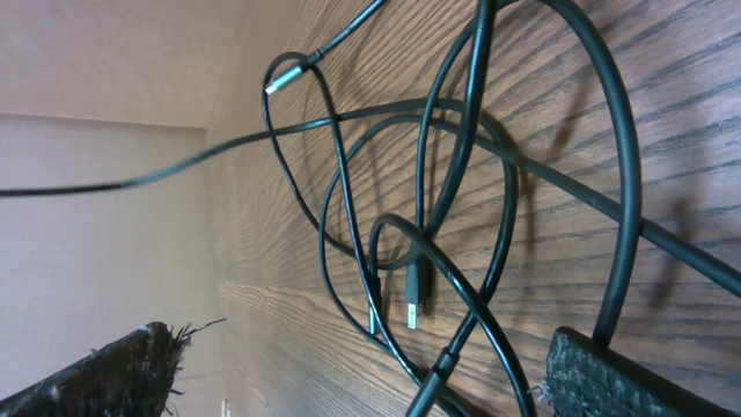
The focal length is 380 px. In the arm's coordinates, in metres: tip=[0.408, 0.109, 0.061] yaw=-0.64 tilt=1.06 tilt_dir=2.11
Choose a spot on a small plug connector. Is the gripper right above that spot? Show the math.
Small plug connector: at (420, 271)
Spot straight below the gripper: (545, 296)
Error right in the picture ≈ -0.068 m
Error up in the picture ≈ -0.006 m (measured in the arm's xy plane; from this camera angle, the point appears above the landing spot)
Picture right, in the arm's axes = (cos(yaw), sin(yaw)) = (cos(-0.64), sin(-0.64)) = (0.802, -0.597)
Picture up, in the arm's axes = (-sin(yaw), cos(yaw)) = (0.597, 0.802)
Move = error right × picture right + error up × picture up = -0.068 × (0.802, -0.597) + (-0.006) × (0.597, 0.802) = (-0.058, 0.036) m
Goal = tip + move = (0.408, 0.109) + (-0.058, 0.036) = (0.350, 0.145) m
Distance to move = √((-0.058)² + 0.036²) = 0.068 m
Lined up (within 0.02 m)? 0.068 ≥ 0.02, so no
